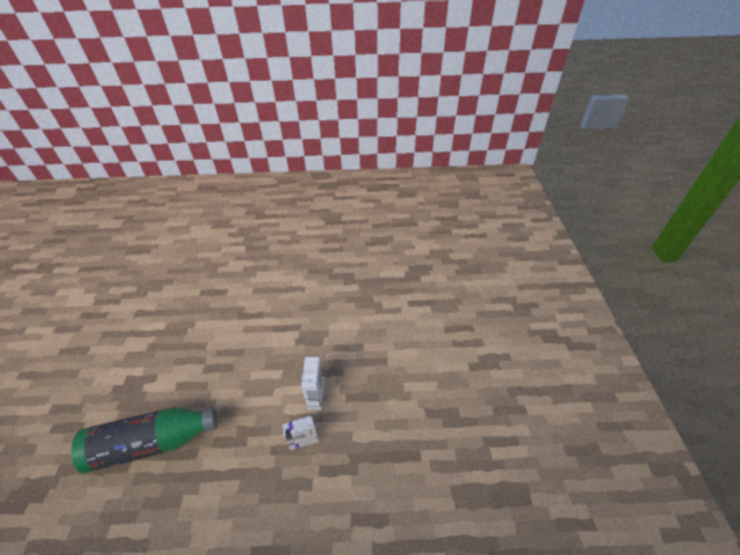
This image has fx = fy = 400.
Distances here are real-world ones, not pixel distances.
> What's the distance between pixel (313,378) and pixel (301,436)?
Roughly 76 mm
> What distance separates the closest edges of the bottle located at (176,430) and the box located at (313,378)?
Roughly 126 mm
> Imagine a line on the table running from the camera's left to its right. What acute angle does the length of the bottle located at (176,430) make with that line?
Roughly 15 deg
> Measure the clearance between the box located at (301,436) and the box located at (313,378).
Roughly 31 mm
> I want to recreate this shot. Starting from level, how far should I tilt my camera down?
Roughly 47 deg
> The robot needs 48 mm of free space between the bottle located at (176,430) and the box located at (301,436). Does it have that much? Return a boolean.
True
